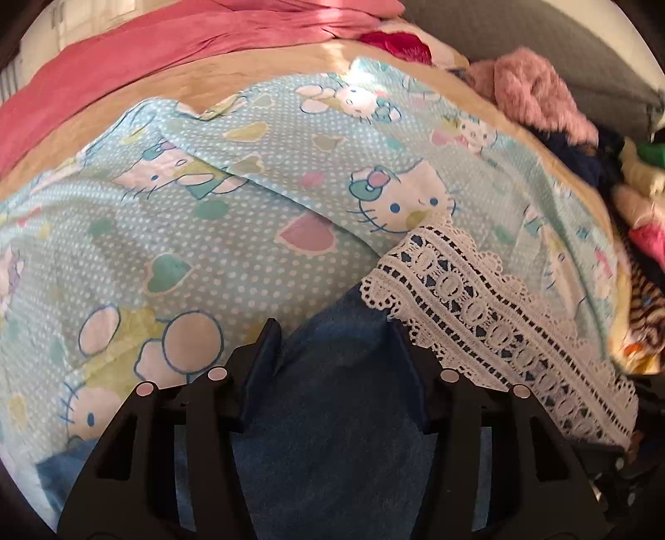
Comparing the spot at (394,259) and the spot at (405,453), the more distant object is the spot at (394,259).
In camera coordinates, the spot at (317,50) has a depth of 18 in.
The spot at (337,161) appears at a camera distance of 7 in.
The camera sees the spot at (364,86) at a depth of 12 in.
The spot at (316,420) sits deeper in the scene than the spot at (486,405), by 1 in.
